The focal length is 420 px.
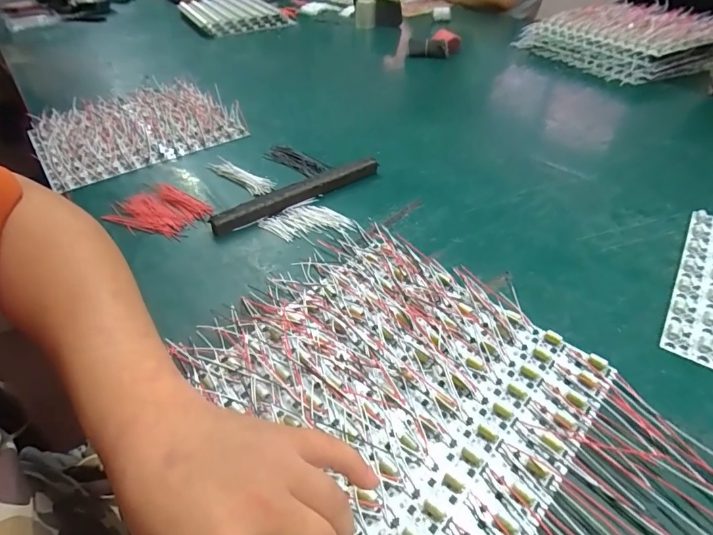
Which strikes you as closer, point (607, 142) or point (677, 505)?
point (677, 505)

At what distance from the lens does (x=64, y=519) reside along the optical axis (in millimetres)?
266

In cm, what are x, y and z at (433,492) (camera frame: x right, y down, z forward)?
(4.8, 14.5, 27.3)

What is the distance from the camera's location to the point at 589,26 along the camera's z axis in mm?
995

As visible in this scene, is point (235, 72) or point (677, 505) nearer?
point (677, 505)

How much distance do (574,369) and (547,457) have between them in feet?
0.28

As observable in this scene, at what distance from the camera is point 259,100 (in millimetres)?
1104

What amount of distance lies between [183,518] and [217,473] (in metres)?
0.02

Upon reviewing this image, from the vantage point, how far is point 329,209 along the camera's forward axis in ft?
1.65

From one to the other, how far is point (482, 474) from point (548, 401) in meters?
0.08

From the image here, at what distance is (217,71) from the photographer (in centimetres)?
102.6

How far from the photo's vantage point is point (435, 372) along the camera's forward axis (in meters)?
0.34

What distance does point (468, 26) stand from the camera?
1.50m

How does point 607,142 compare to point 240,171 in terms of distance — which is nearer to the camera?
point 240,171

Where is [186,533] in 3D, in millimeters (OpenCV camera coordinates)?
(-75, 116, 176)

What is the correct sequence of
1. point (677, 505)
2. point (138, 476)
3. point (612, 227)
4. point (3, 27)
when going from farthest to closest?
point (3, 27) → point (612, 227) → point (677, 505) → point (138, 476)

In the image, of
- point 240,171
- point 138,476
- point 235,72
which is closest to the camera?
point 138,476

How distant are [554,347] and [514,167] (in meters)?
0.32

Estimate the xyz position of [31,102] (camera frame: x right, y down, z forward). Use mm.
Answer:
(-635, -322, 752)

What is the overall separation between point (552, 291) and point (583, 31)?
33.54 inches

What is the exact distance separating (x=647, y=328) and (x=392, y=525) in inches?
11.21

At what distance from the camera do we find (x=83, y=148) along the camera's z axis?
23.55 inches

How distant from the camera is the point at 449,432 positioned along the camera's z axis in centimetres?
30.5
